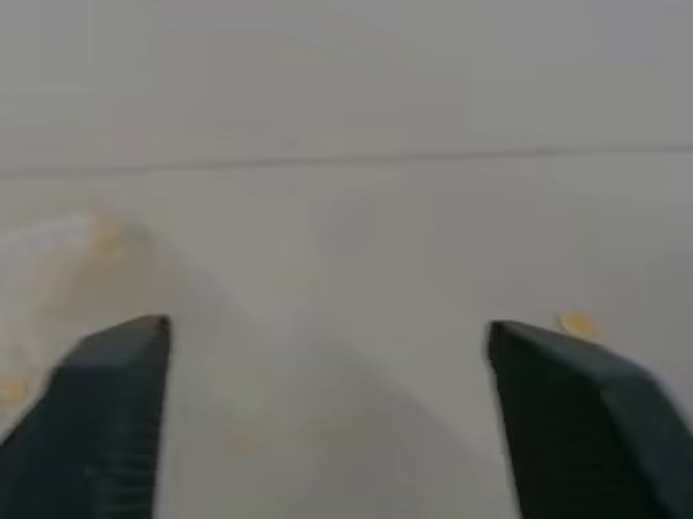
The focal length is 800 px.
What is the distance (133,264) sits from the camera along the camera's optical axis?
137mm

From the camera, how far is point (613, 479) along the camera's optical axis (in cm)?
7.0

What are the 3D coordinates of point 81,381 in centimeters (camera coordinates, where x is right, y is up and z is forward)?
(-2.5, -1.1, 7.2)

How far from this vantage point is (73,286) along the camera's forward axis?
0.13 meters

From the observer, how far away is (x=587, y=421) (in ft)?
0.24

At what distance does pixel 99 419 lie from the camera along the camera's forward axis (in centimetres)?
6.8

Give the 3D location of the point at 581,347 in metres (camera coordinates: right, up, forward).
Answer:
(0.025, -0.010, 0.088)

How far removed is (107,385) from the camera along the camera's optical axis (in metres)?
0.07

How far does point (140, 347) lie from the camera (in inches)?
3.14

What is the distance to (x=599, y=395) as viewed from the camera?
0.07 m

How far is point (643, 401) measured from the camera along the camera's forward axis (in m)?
0.07
